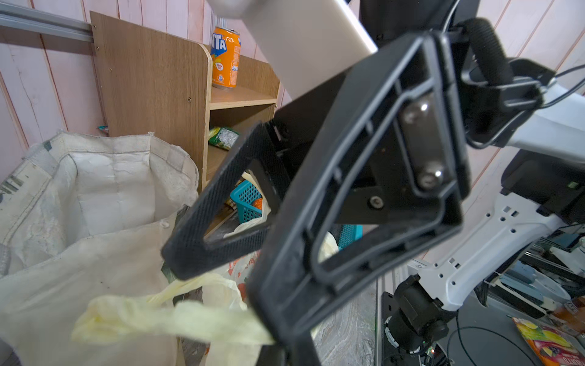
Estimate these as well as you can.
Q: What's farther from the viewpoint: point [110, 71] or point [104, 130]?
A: point [104, 130]
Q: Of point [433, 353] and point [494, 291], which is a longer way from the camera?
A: point [494, 291]
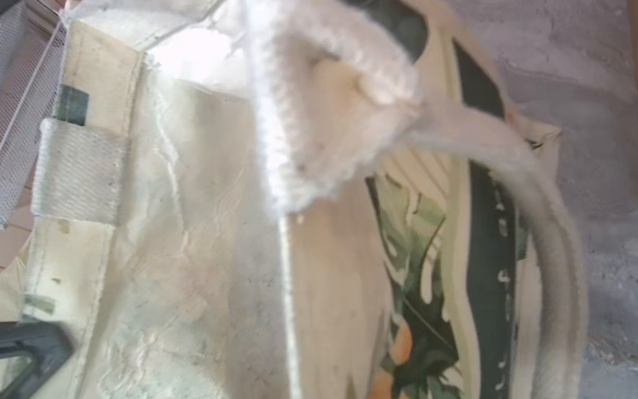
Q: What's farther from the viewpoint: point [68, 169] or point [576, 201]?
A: point [576, 201]
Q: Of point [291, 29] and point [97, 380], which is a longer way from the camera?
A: point [97, 380]
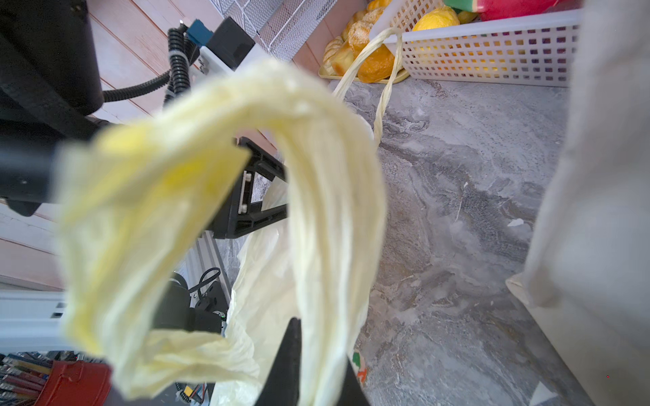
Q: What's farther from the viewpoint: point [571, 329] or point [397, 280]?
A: point [397, 280]
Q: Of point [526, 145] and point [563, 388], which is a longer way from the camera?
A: point [526, 145]
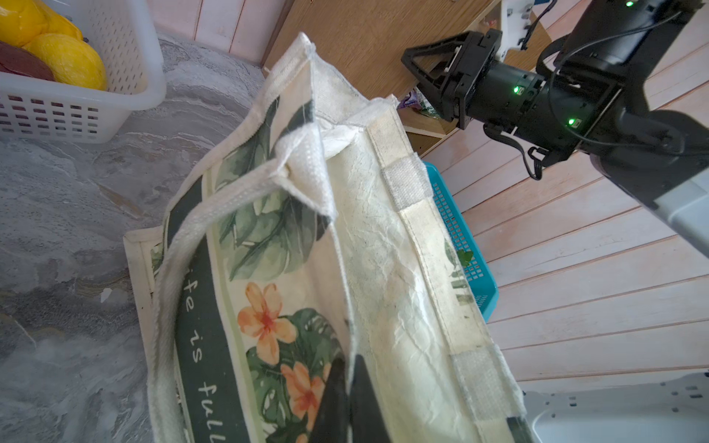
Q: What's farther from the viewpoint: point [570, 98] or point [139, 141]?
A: point [139, 141]
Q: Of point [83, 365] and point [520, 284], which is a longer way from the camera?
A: point [520, 284]
